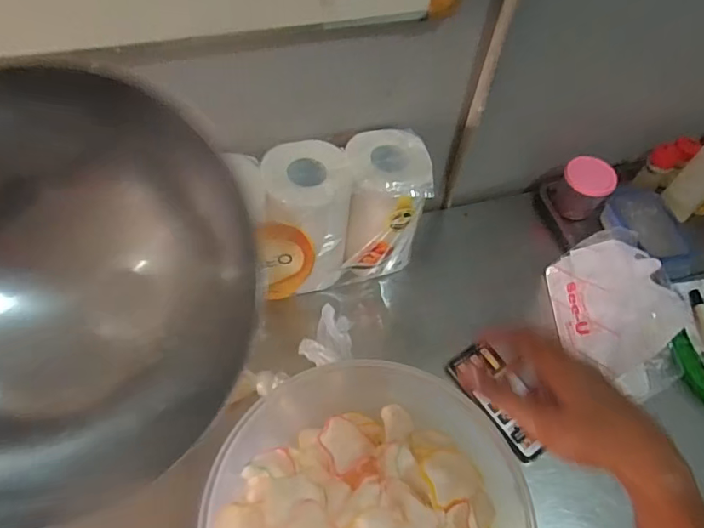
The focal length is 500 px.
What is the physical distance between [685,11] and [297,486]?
876 mm

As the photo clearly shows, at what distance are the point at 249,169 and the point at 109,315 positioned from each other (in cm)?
27.5

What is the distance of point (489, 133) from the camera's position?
1.000 m

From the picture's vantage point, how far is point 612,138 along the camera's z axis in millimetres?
899

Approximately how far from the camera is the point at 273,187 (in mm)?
599

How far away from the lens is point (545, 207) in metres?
0.863

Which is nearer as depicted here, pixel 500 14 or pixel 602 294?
pixel 500 14

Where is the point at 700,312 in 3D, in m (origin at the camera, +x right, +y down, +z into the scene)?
(0.531, 0.075, 0.754)

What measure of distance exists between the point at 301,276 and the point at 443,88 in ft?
1.028

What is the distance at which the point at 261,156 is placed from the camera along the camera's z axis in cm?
62.5

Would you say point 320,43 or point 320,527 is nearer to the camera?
point 320,527

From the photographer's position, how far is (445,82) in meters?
0.645

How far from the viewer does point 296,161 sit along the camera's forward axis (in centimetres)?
62.7

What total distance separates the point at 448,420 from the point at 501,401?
0.131 metres

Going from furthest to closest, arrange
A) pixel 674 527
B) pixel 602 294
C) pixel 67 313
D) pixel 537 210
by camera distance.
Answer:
pixel 537 210 > pixel 602 294 > pixel 67 313 > pixel 674 527

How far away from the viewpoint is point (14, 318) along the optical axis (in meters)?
0.344

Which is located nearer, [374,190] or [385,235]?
[374,190]

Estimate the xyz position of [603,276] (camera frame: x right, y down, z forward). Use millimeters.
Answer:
(335, 18, 663)

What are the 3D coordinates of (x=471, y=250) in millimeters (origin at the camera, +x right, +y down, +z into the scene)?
(201, -22, 842)

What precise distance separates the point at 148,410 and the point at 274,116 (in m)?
0.366

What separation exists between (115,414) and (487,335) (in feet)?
1.960

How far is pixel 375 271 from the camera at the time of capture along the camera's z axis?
2.531ft

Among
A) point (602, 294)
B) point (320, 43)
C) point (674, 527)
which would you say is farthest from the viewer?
point (602, 294)
